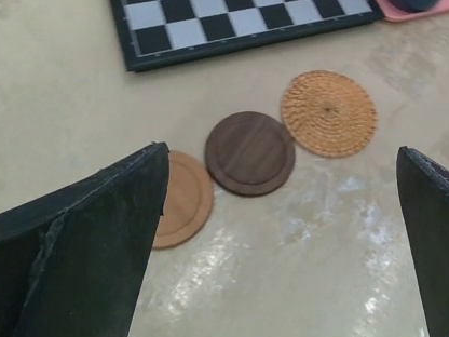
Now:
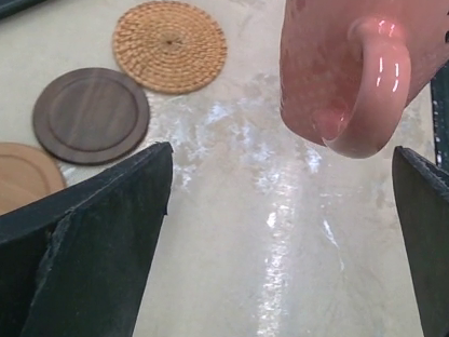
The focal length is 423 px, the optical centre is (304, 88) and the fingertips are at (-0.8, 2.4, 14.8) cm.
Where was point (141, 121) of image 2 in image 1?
[285, 170]
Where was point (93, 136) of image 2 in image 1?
[244, 170]
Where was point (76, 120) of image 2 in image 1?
[236, 153]
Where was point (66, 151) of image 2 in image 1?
[221, 176]
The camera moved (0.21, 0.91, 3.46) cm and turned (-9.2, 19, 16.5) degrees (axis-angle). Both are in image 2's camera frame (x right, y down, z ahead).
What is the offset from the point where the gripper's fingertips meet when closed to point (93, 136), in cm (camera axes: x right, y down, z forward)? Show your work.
In image 1: (244, 170)
Lens distortion: small, but the parallax is too slight for a reliable depth
Depth ≈ 34.2 cm
Right of the camera ≈ -17.3 cm
Down from the camera ≈ 3.9 cm
Offset = (right, down, depth) - fingertips = (-17.3, 3.9, 34.2) - (-0.8, 2.4, 14.8) = (-16.5, 1.5, 19.4) cm
Would closing now pinch that exact spot? no
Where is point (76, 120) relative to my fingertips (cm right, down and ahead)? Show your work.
In image 1: (236, 153)
Lens distortion: small, but the parallax is too slight for a reliable depth
Depth ≈ 34.3 cm
Right of the camera ≈ -18.8 cm
Down from the camera ≈ 2.6 cm
Offset = (right, down, depth) - fingertips = (-18.8, 2.6, 34.3) - (-0.8, 2.4, 14.8) = (-18.0, 0.2, 19.5) cm
Would closing now pinch that exact spot? no
